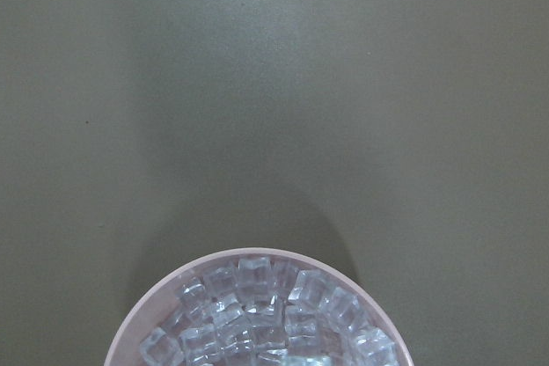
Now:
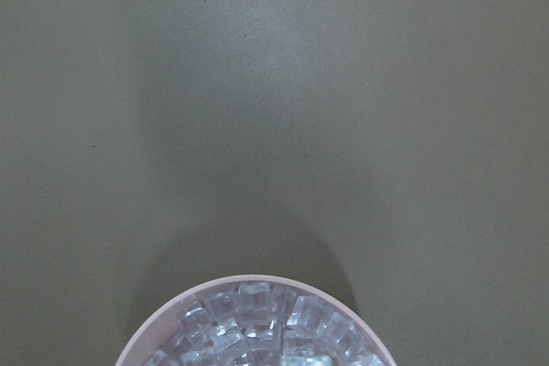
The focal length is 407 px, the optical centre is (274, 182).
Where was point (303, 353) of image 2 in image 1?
[306, 328]
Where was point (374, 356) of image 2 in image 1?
[378, 330]
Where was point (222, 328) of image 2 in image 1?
[221, 304]
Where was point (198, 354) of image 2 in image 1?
[197, 331]
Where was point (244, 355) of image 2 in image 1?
[244, 332]
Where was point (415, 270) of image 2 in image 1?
[419, 245]
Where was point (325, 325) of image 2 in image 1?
[327, 300]
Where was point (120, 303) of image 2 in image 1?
[117, 282]
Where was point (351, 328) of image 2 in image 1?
[354, 302]
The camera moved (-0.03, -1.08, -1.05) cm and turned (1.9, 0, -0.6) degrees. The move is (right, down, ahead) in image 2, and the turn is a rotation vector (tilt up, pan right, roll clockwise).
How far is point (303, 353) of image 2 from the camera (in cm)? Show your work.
In image 1: (306, 328)
Lens distortion: small
Corrected for the turn = (306, 328) rotated by (-1.9, 0, 0.6) degrees = (305, 344)
Shift in y = 344 − 353 = -9 px, too small to triangulate
Depth ≈ 29.4 cm
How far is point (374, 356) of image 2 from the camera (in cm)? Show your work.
In image 1: (378, 330)
Lens distortion: small
Corrected for the turn = (378, 330) rotated by (-1.9, 0, 0.6) degrees = (378, 347)
Shift in y = 347 − 356 = -9 px, too small to triangulate
Depth ≈ 26.7 cm
